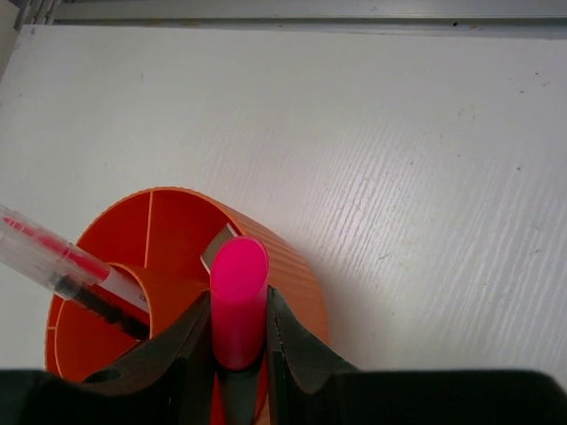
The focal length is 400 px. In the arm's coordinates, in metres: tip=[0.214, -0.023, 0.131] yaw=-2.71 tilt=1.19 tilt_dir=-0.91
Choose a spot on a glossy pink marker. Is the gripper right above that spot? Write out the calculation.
Glossy pink marker: pixel (239, 266)
Going straight down, the gripper lands at: (343, 317)
Gap right in the picture ≈ 0.015 m (as if seen from straight overhead; perspective puts the point's pixel left of the landing spot)
Gap up in the picture ≈ 0.006 m
Picture right, in the arm's axes = (cos(yaw), sin(yaw)) = (cos(-2.71), sin(-2.71)) = (-0.908, -0.418)
Picture up, in the arm's axes = (-sin(yaw), cos(yaw)) = (0.418, -0.908)
Move = gap right × picture right + gap up × picture up = 0.015 × (-0.908, -0.418) + 0.006 × (0.418, -0.908) = (-0.011, -0.012) m
Goal = tip + move = (0.214, -0.023) + (-0.011, -0.012) = (0.203, -0.035) m
Distance to move = √((-0.011)² + (-0.012)²) = 0.016 m
Lined up (within 0.02 m)? 0.016 < 0.02, so yes
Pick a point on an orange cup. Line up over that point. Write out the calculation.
Orange cup: pixel (154, 233)
Going straight down, the gripper lands at: (343, 317)
Gap right in the picture ≈ -0.070 m
Gap up in the picture ≈ 0.042 m
Picture right, in the arm's axes = (cos(yaw), sin(yaw)) = (cos(-2.71), sin(-2.71)) = (-0.908, -0.418)
Picture up, in the arm's axes = (-sin(yaw), cos(yaw)) = (0.418, -0.908)
Move = gap right × picture right + gap up × picture up = -0.070 × (-0.908, -0.418) + 0.042 × (0.418, -0.908) = (0.081, -0.009) m
Goal = tip + move = (0.214, -0.023) + (0.081, -0.009) = (0.295, -0.032) m
Distance to move = √(0.081² + (-0.009)²) = 0.081 m
Lined up before moving (within 0.02 m)? 0.081 ≥ 0.02, so no
